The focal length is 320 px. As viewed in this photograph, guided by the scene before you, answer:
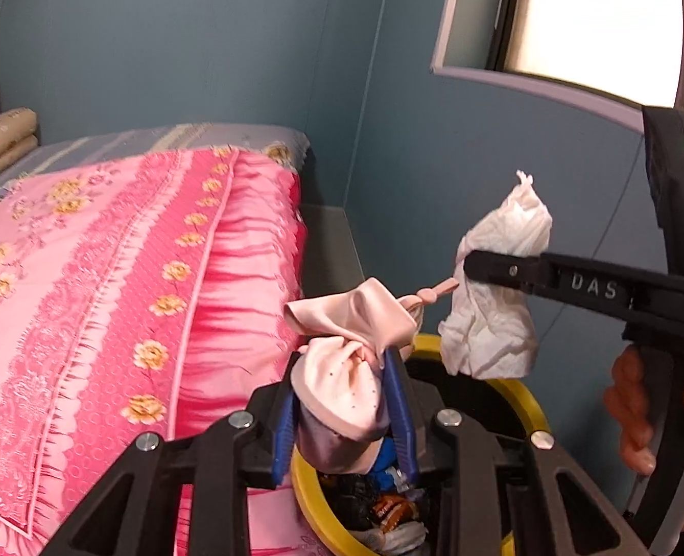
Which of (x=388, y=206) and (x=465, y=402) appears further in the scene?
(x=388, y=206)

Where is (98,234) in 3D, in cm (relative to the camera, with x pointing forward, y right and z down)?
(50.6, -50.5, -9.2)

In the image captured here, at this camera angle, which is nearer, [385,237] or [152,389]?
[152,389]

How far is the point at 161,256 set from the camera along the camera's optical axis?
0.50 metres

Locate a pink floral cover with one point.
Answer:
[63, 293]

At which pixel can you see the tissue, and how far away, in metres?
(492, 323), 0.165 metres

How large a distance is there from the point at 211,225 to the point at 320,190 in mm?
1248

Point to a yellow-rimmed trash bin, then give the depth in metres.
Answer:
(314, 512), 0.187 metres

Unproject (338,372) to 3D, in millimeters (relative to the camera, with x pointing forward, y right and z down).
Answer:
(109, -1, 34)

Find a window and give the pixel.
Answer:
(589,5)

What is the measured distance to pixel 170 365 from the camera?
33.9 cm

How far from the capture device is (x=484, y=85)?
510mm

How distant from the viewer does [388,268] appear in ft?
3.50

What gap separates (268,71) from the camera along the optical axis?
4.304 feet

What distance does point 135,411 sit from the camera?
277 millimetres

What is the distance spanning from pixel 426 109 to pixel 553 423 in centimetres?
82.4

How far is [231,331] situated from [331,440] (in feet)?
1.09

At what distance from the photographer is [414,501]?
1.205 ft

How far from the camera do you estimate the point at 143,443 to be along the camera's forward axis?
6.3cm

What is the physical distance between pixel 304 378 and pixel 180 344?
1.101 ft
